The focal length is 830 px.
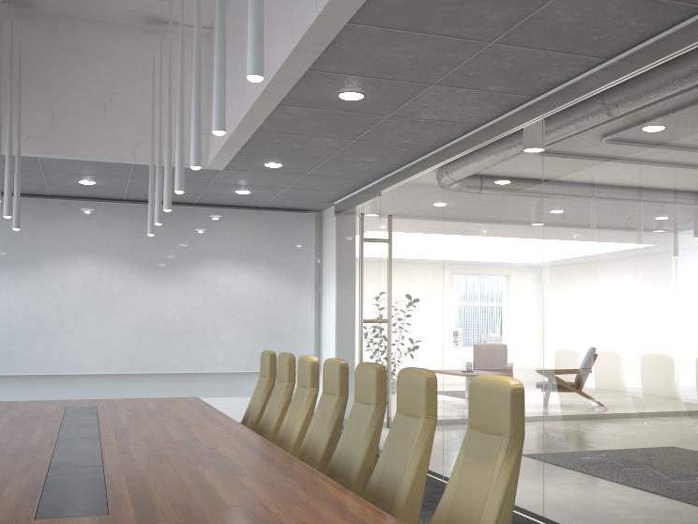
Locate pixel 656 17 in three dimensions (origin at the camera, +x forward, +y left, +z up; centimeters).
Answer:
(499, -185, 147)

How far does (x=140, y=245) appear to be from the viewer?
12.4 m

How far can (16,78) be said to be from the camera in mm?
9198

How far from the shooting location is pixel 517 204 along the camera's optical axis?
707 centimetres

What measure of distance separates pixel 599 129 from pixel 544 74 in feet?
1.93

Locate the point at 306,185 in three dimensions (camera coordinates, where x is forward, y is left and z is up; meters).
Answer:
(10.99, 0.55, 1.00)

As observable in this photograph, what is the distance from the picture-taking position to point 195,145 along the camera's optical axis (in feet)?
17.5

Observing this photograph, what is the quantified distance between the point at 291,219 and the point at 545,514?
297 inches

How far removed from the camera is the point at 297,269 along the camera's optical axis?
13022 mm

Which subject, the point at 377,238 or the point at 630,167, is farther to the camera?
the point at 377,238

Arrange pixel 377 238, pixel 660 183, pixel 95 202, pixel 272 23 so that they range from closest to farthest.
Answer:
1. pixel 660 183
2. pixel 272 23
3. pixel 377 238
4. pixel 95 202

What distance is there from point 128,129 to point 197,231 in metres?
3.29

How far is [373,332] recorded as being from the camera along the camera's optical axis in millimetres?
10598

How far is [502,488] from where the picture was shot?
3.49 metres

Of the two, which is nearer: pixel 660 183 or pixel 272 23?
pixel 660 183

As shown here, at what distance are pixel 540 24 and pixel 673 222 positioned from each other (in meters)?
1.48

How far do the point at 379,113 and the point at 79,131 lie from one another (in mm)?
3792

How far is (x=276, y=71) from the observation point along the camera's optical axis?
6.19 m

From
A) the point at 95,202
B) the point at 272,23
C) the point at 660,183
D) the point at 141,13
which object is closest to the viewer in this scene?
the point at 660,183

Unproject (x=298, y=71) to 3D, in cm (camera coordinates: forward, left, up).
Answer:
(616, 36, 138)

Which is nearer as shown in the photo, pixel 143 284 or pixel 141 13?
pixel 141 13

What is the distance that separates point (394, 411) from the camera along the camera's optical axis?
32.1ft

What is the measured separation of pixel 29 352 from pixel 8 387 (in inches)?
23.5
